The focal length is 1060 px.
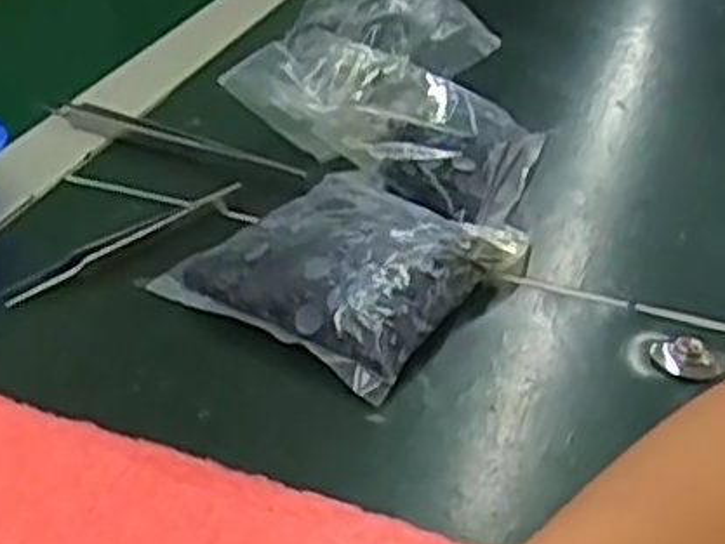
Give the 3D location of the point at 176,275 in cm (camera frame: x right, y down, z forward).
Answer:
(-7.0, 0.1, 39.8)

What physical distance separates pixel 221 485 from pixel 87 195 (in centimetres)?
21.1

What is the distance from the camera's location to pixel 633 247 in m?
0.449

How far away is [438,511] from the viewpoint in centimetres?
32.4

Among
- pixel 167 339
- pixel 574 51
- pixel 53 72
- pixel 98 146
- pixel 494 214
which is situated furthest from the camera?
pixel 53 72

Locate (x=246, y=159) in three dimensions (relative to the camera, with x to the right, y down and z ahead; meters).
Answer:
(-0.053, -0.052, 0.485)

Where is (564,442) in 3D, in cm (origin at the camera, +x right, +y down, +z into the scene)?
(6.6, 5.6, 34.6)

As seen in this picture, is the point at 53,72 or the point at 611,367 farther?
the point at 53,72

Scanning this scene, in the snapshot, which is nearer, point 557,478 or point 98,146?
point 557,478

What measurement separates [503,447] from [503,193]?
0.526ft

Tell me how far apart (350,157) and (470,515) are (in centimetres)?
20.1

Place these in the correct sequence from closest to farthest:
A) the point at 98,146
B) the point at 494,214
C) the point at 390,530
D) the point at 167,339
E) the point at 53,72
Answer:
the point at 390,530
the point at 167,339
the point at 494,214
the point at 98,146
the point at 53,72

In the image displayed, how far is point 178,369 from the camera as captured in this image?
0.364 metres

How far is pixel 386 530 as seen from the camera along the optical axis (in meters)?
0.298

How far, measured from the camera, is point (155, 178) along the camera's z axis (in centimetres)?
48.3

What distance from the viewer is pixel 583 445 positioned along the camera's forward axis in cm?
34.5

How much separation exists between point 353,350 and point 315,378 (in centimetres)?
1.6

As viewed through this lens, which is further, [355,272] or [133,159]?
[133,159]

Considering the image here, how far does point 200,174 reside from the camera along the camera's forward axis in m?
0.480

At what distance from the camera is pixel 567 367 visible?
1.236 ft

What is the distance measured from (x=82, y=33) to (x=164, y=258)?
100.6 centimetres

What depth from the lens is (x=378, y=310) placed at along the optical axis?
0.370 metres

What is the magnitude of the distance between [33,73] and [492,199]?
1.134 meters
